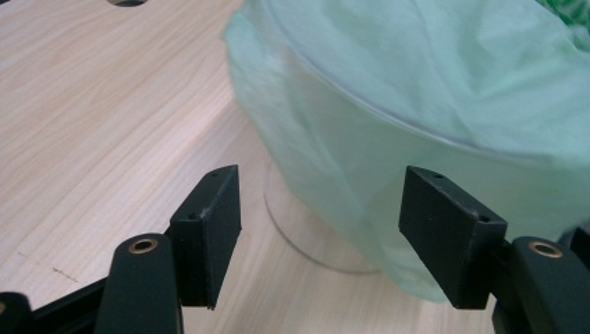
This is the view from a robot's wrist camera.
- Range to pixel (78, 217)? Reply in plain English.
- Roughly 8.4 in.
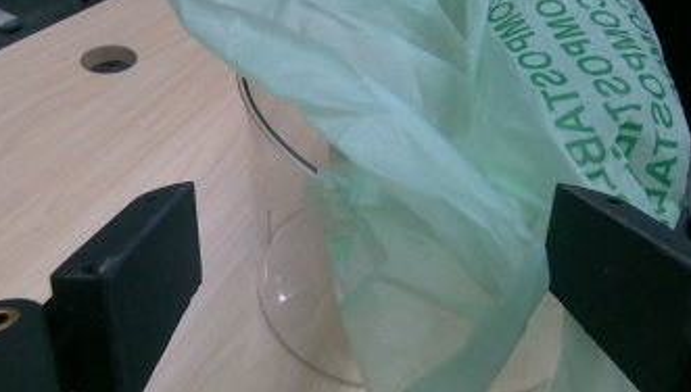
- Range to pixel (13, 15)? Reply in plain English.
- Roughly 61.9 in.
